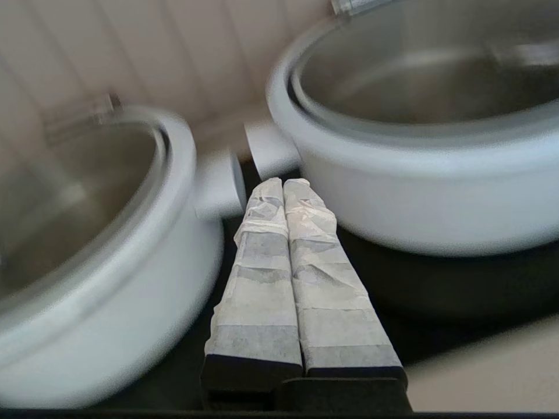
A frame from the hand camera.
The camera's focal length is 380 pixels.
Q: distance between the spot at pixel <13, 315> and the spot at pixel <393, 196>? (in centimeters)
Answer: 31 centimeters
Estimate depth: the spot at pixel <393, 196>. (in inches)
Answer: 12 inches
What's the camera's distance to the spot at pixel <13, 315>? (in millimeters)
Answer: 274 millimeters
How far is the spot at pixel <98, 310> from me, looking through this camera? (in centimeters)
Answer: 29 centimeters
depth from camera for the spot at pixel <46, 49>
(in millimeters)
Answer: 478 millimeters
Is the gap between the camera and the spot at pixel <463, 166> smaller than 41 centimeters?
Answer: yes
